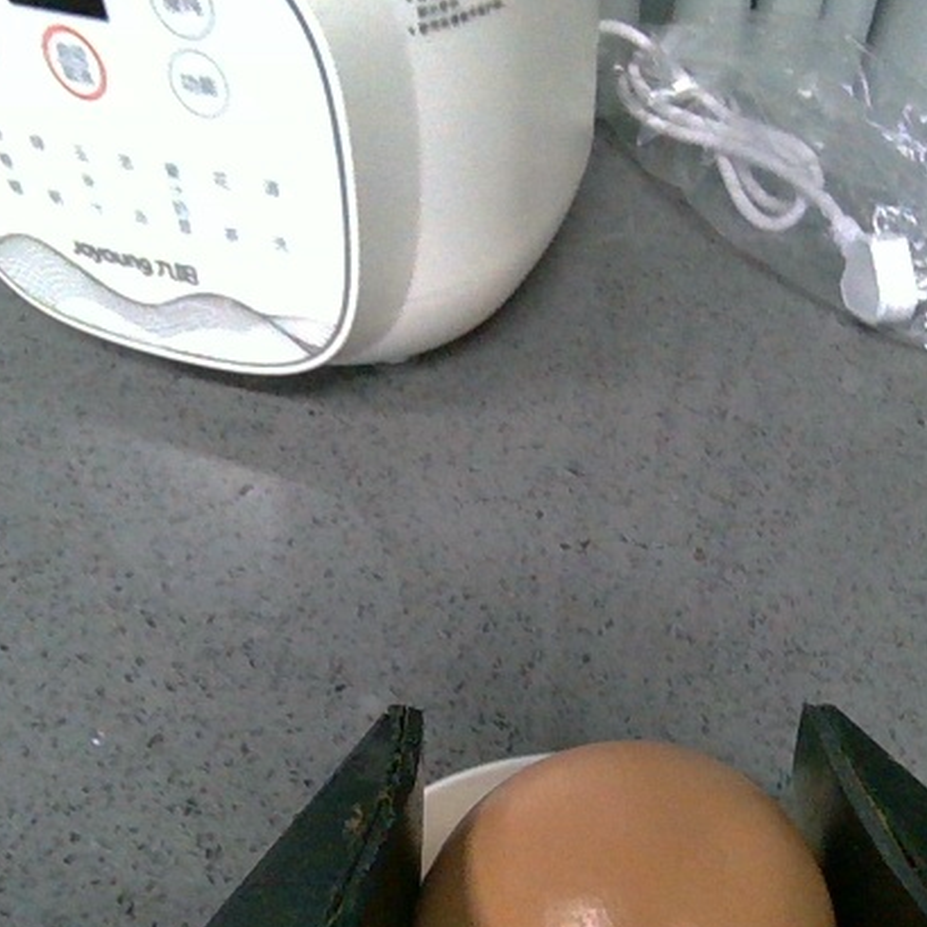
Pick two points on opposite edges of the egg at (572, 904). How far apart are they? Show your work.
True span ≈ 3.8 cm
Edge pixels: (418, 904), (830, 904)
Apparent span = 830 − 418 = 412 px
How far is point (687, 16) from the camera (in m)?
0.431
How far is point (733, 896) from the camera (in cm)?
7.6
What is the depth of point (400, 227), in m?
0.259
